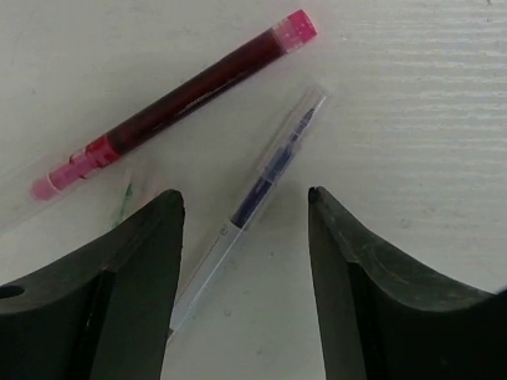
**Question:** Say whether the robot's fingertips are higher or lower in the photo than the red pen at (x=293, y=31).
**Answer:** Lower.

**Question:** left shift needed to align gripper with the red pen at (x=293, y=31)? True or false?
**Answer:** False.

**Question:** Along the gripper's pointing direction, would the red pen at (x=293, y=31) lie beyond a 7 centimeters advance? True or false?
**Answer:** False.

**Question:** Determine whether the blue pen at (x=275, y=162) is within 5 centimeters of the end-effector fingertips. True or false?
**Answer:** True.

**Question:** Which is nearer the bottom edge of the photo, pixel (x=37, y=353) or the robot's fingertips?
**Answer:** Pixel (x=37, y=353).

